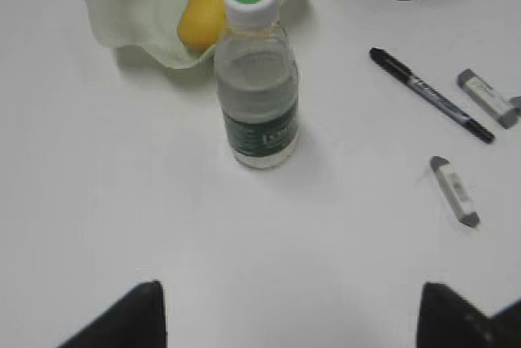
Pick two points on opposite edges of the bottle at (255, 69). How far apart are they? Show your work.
Physical size ≈ 5.5 cm
Edges: (214, 74), (297, 65)
Size in the image = √((297 − 214)² + (74 − 65)²) = 83 px
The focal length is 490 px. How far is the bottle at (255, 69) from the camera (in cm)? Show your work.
Depth = focal length × physical size / size in the image = 490 × 5.5 / 83 = 32.5 cm
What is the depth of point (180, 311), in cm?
36.3
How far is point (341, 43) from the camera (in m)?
0.47
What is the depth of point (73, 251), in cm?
38.5
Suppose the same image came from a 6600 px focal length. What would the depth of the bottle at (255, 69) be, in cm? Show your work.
Depth = focal length × physical size / size in the image = 6600 × 5.5 / 83 = 437.3 cm
